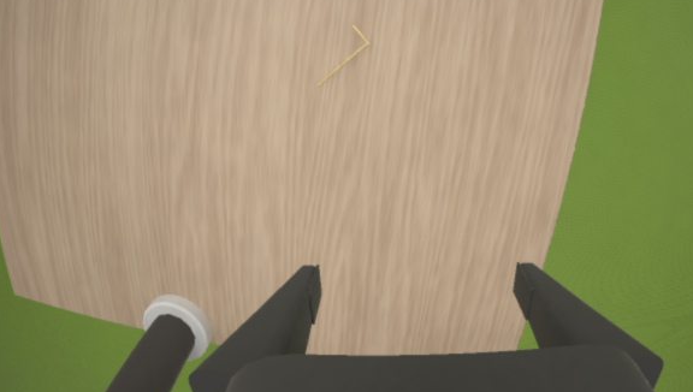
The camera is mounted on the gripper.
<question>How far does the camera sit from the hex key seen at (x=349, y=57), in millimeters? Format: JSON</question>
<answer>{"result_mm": 390}</answer>
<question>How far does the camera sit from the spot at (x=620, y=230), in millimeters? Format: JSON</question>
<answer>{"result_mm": 1055}</answer>
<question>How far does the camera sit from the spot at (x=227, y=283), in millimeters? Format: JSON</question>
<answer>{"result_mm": 484}</answer>
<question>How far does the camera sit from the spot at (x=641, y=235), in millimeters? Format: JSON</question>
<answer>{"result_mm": 1053}</answer>
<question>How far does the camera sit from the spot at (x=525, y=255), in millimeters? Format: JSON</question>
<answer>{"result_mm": 441}</answer>
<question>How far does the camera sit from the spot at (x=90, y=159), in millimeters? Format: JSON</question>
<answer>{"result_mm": 450}</answer>
